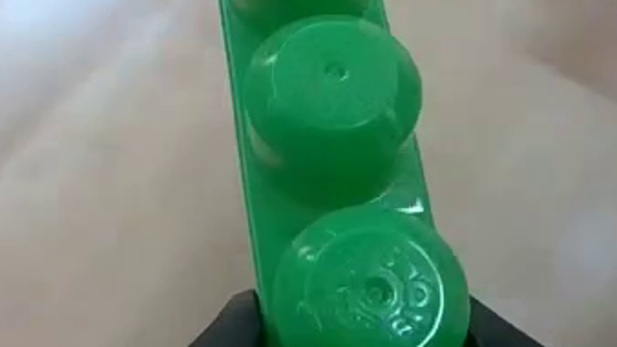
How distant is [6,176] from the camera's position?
23.3 centimetres

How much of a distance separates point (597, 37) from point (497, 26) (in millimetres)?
37

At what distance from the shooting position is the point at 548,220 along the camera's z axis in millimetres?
205

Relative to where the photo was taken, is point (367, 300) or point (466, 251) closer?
point (367, 300)

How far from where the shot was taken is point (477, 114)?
223 mm

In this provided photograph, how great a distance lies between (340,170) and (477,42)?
0.164m

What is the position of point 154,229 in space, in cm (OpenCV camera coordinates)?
(-5.7, 2.1, 21.8)

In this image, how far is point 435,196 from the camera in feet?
0.698

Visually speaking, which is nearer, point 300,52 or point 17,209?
point 300,52

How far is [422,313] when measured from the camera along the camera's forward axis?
0.076 metres

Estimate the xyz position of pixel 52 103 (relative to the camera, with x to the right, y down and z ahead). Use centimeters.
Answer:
(-10.5, -2.9, 24.3)

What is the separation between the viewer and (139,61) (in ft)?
0.809

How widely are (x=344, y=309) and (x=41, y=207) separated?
18.5 centimetres

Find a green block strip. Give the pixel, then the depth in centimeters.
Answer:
(336, 92), 8.8 centimeters

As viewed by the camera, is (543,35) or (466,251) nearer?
(466,251)

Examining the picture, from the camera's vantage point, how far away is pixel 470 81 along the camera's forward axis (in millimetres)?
228

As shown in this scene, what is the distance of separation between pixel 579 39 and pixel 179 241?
16.9 cm

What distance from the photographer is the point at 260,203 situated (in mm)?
97
